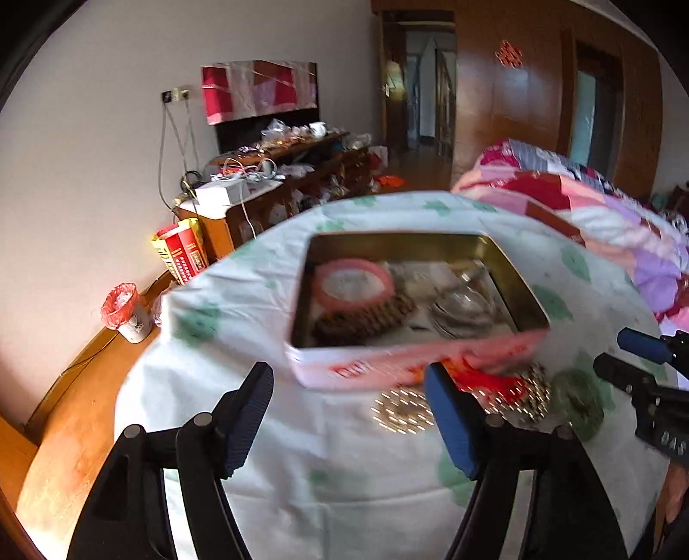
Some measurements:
the spot at pixel <566, 244> distance from viewpoint:
29.1 cm.
sensor-to-spot at pixel <212, 164> distance:
121.2 cm.
the spot at pixel <146, 226>–the spot at pixel <403, 495> distance:
146.3 cm.
the spot at pixel <403, 495> z-depth:
12.2 cm.
depth to the spot at pixel <146, 226>:
102.2 cm.
range to the spot at pixel <185, 195>:
112.7 cm.
